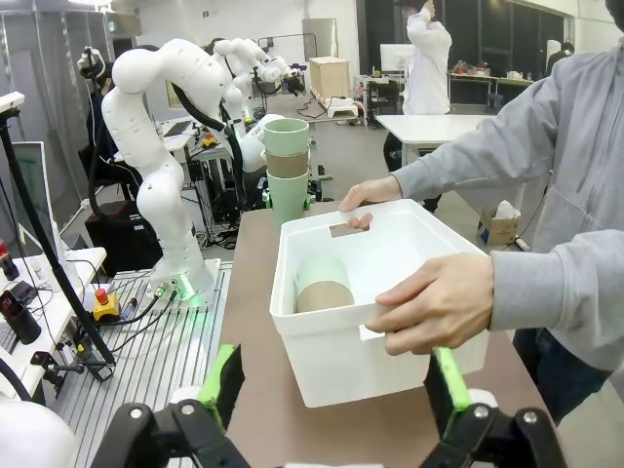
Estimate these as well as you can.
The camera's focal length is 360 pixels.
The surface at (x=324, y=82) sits 219 centimeters from the camera.
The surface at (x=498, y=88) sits 442 centimeters from the camera.
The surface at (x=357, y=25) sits 414 centimeters from the camera.
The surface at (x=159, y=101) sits 321 centimeters from the camera.
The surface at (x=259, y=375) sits 64 centimeters from the camera.
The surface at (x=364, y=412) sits 53 centimeters from the camera.
